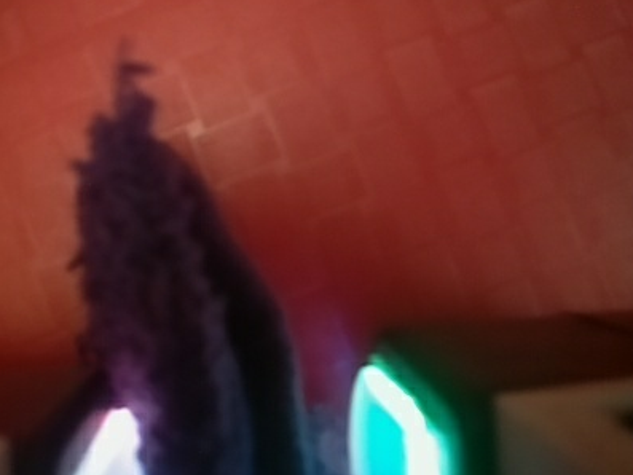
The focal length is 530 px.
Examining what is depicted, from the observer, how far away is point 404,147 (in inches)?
3.14

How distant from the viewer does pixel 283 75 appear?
0.253 ft

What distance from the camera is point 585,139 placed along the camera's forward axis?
83 mm

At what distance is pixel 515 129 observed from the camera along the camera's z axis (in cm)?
8.2

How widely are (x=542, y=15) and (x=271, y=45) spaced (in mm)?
42

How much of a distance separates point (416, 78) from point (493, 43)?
0.043ft

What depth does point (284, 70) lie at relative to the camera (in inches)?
3.04

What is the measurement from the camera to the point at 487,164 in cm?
8.1

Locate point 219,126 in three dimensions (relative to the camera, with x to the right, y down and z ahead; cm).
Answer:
(-1.4, -1.6, 7.6)

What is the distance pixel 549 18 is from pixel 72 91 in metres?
0.07

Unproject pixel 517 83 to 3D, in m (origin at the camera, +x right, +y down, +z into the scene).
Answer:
(0.030, -0.023, 0.081)

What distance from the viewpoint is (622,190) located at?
8.4 centimetres

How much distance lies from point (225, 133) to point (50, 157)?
0.03m

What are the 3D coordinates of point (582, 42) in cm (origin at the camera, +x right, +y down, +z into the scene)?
(4.1, -3.0, 8.2)

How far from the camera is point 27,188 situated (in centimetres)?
7.3

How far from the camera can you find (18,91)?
0.07 meters

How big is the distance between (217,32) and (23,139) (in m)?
0.03
